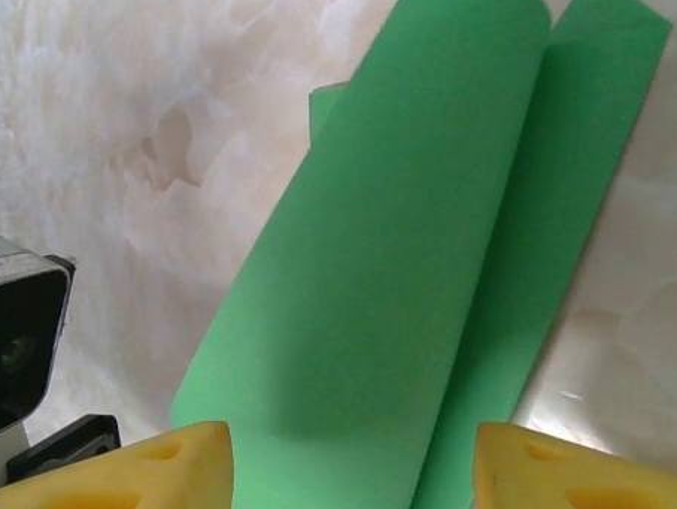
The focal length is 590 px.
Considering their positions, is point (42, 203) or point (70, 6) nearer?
point (70, 6)

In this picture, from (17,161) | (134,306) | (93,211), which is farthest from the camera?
(17,161)

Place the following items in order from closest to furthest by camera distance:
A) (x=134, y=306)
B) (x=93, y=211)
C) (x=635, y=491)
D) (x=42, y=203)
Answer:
1. (x=635, y=491)
2. (x=134, y=306)
3. (x=93, y=211)
4. (x=42, y=203)

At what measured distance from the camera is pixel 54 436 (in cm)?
18.1

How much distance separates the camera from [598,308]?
94 millimetres

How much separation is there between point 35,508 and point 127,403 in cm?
21.1

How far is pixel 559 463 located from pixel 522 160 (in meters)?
0.048

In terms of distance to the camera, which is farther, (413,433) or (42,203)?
(42,203)

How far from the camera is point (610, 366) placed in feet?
0.307

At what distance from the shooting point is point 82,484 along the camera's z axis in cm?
7.3

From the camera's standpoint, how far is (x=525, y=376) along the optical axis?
0.345 ft

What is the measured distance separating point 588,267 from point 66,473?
8.1 cm

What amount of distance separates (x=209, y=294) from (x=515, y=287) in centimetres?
11.7

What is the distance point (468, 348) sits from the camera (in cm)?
10.9

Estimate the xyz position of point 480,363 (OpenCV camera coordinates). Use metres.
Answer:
(0.026, 0.020, 0.108)

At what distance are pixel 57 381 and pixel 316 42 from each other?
0.297 m

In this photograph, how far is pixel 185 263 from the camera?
0.668 feet

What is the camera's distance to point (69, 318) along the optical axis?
0.319 m

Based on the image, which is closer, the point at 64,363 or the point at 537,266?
the point at 537,266

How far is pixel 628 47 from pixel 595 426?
0.198 feet

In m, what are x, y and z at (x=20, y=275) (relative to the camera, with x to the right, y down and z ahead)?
(-0.070, 0.005, 0.131)

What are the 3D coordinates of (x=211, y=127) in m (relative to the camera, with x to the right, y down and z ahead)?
(-0.039, -0.039, 0.179)

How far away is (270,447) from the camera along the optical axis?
108mm
